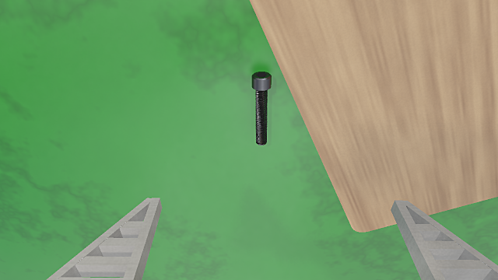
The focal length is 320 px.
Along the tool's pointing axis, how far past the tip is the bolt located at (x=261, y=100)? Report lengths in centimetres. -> 5.9 cm
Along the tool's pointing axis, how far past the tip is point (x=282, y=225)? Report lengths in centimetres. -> 6.3 cm
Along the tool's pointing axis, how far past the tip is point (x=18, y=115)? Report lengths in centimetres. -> 6.7 cm
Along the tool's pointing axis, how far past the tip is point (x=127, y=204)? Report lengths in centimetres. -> 6.5 cm
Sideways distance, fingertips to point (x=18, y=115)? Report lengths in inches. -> Left: 5.2 in
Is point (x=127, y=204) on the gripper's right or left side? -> Left
